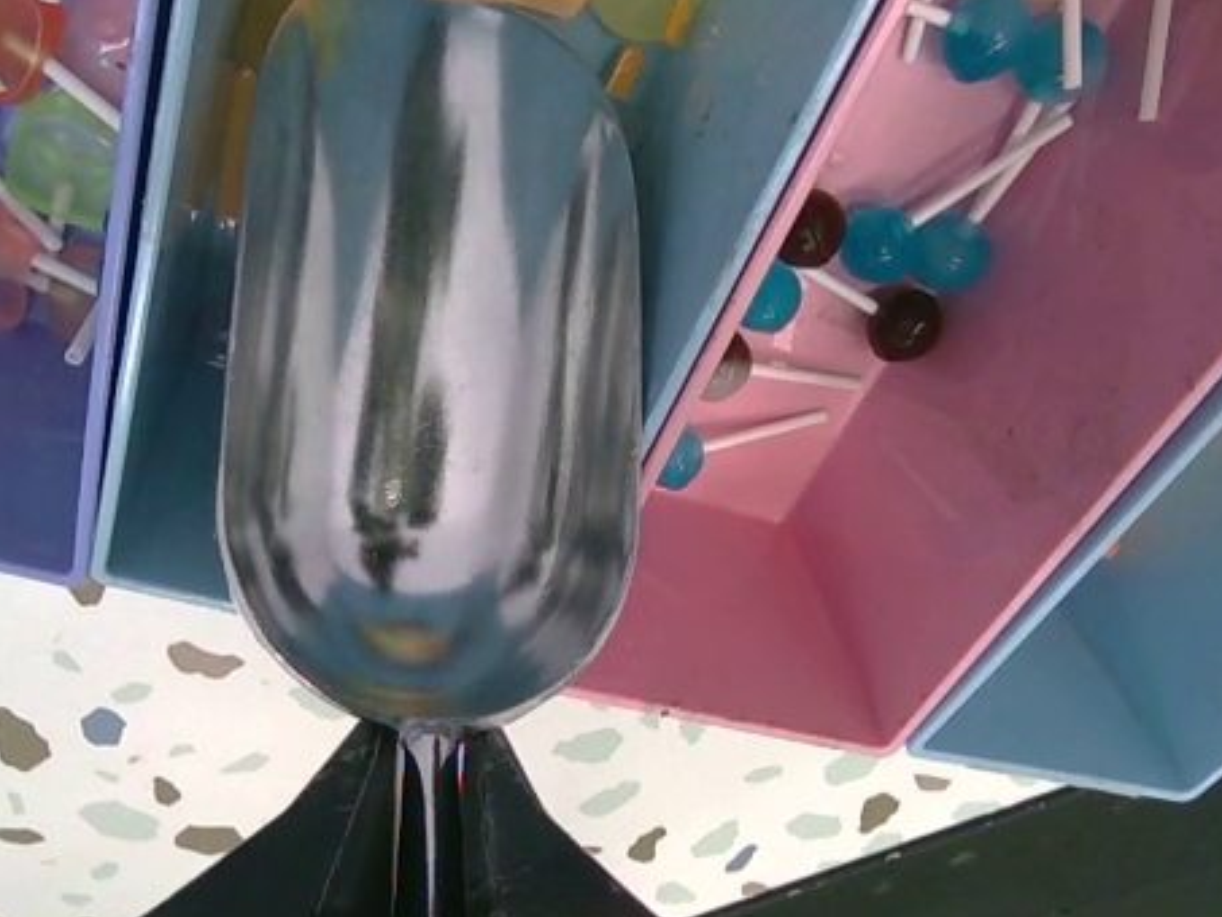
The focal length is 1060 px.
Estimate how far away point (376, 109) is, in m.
0.126
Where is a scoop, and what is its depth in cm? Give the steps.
Location: (432, 446)
Endpoints: (415, 731), (458, 4)
Size in the image = sqrt((458 - 415)^2 + (731 - 4)^2) = 728 px
Real size: about 8.9 cm
Depth = focal length * real size / size in the image = 1060 * 8.9 / 728 = 13.0 cm
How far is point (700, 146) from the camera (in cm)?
15.1
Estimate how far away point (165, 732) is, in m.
0.295
